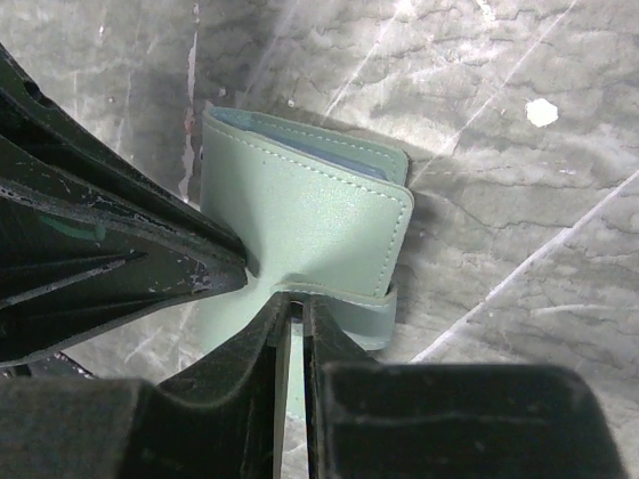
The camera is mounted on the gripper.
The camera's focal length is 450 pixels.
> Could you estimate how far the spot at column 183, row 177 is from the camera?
19 cm.
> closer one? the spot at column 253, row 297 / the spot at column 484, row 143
The spot at column 484, row 143.
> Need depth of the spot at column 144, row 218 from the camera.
13 cm.
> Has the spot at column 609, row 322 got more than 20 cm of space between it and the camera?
No.
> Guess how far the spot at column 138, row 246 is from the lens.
13 cm.
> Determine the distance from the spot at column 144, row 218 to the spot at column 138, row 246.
1 cm.
